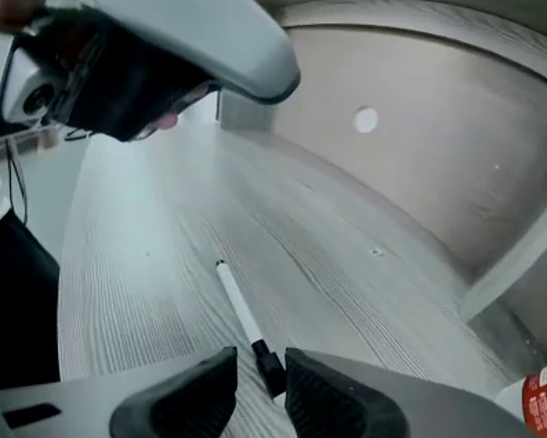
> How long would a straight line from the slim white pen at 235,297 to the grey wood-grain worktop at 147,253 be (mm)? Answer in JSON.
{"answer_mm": 90}
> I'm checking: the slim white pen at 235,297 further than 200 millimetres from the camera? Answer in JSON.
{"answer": false}
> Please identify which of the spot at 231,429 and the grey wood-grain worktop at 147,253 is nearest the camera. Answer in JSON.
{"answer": "spot at 231,429"}
